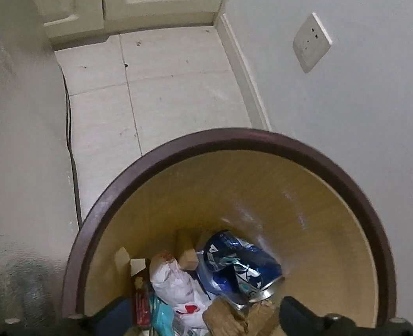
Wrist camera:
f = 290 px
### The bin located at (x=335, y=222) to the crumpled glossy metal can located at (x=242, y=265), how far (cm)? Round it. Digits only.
13

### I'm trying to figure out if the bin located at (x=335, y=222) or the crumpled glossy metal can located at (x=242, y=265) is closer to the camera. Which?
bin

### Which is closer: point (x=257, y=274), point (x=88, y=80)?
point (x=257, y=274)

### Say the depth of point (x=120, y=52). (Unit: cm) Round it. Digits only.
80

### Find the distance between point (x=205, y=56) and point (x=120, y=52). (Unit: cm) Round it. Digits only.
25

